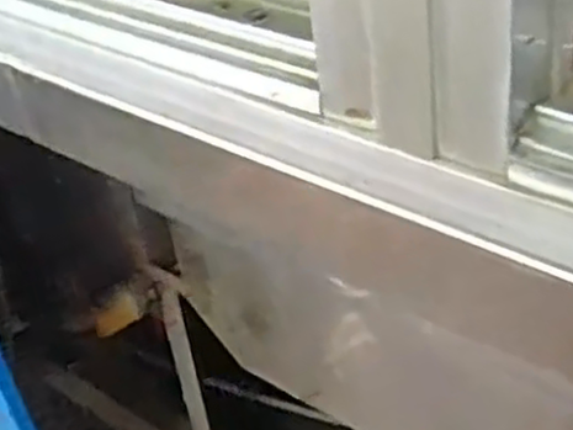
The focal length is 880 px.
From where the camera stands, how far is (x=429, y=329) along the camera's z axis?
962mm

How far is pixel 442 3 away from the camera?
274 mm

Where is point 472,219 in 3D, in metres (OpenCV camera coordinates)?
(0.067, 0.002, 0.315)

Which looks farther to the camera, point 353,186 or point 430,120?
point 353,186

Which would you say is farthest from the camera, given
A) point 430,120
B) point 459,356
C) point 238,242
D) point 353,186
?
point 238,242

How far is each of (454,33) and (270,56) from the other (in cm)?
10.2

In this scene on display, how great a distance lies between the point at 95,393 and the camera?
5.165ft

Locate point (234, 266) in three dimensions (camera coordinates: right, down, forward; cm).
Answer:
(-6.4, 6.4, 110.9)

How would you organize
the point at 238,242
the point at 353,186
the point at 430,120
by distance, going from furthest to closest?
1. the point at 238,242
2. the point at 353,186
3. the point at 430,120

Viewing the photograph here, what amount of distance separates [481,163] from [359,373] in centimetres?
76.3

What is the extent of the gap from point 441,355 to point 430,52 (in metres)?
0.717

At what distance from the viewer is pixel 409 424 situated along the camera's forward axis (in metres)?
1.013

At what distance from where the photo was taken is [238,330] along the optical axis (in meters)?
1.145

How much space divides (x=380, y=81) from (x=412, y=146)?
0.086ft

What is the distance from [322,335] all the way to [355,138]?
743 millimetres

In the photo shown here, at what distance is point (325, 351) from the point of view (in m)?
1.063

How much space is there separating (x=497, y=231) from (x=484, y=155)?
0.029 metres

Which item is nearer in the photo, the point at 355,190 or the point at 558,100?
the point at 558,100

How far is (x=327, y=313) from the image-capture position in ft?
3.422

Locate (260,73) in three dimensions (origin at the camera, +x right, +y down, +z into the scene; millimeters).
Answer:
(-10, -57, 357)

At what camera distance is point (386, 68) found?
303 millimetres

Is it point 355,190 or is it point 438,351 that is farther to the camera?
point 438,351

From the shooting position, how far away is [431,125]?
0.306 meters
